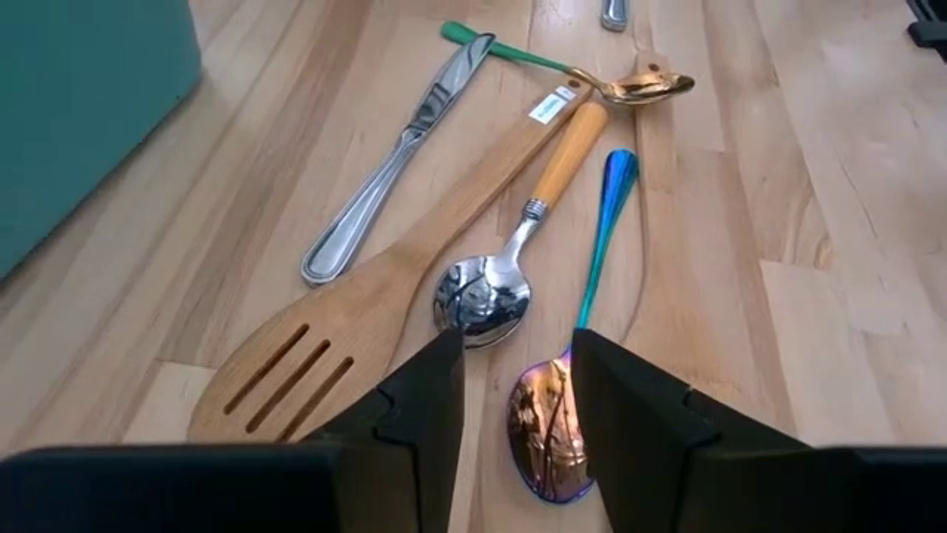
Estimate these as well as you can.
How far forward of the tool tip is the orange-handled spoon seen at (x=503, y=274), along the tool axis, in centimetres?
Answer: 10.9 cm.
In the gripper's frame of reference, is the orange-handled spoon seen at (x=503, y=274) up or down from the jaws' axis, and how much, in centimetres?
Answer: 2.1 cm down.
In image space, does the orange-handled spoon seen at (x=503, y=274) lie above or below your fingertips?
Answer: Above.
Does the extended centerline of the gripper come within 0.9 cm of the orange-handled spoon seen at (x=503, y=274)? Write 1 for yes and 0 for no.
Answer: 0
